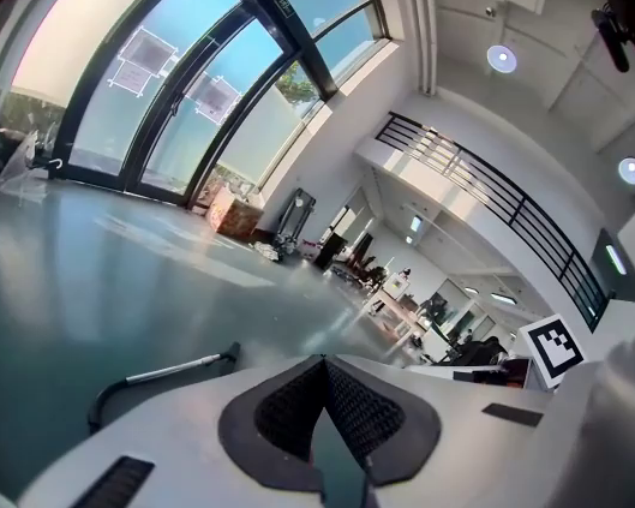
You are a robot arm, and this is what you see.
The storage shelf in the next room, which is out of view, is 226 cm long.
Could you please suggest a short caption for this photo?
Gripper's tilted view of a workspace
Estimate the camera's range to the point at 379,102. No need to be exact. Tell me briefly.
About 2.9 m from the camera.
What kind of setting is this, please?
An indoor office or workshop
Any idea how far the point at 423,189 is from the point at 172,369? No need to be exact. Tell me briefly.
Looks like 3.8 m.
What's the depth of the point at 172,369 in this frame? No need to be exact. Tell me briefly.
It's 0.6 m away.
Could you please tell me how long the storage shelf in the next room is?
The storage shelf in the next room is 226 cm long.
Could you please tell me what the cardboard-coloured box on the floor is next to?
The box is next to the large glass doors and windows.
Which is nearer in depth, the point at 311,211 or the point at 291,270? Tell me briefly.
The point at 291,270 is closer to the camera.
